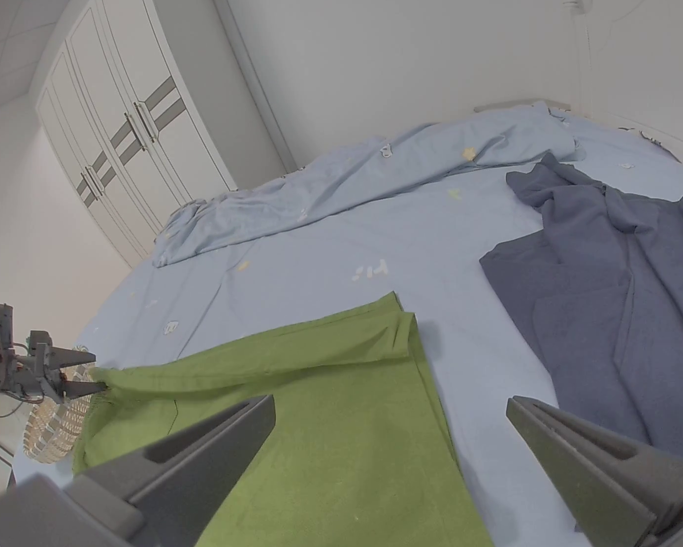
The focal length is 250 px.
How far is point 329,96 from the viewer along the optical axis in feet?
4.20

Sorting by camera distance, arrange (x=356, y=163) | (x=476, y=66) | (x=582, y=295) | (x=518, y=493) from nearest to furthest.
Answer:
(x=518, y=493)
(x=582, y=295)
(x=356, y=163)
(x=476, y=66)

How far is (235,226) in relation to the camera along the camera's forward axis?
0.69 m

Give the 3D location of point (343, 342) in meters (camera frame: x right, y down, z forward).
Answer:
(0.001, 0.063, 0.231)

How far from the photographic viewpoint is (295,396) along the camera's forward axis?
0.22 meters

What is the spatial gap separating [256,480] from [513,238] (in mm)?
375

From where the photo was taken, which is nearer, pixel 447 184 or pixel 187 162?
pixel 447 184

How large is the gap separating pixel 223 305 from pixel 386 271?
0.951ft

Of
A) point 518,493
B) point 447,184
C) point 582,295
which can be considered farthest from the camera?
point 447,184

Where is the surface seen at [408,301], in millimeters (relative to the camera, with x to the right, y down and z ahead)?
(73, 31, 273)

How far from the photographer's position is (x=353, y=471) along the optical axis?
155mm

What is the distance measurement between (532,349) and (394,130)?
1.46 metres

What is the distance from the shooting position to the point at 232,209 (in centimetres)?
74.3

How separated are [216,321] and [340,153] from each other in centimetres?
58.5

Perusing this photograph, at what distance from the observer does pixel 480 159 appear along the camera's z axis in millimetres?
462

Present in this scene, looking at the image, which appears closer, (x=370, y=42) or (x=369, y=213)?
(x=369, y=213)

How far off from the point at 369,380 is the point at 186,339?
344 millimetres

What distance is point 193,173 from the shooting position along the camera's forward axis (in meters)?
1.21

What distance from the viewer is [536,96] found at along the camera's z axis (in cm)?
95.2

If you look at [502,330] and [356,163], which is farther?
[356,163]

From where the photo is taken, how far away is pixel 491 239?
0.956 feet

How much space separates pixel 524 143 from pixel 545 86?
3.641 ft

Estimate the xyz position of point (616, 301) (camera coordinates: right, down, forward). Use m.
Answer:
(0.239, 0.025, 0.143)
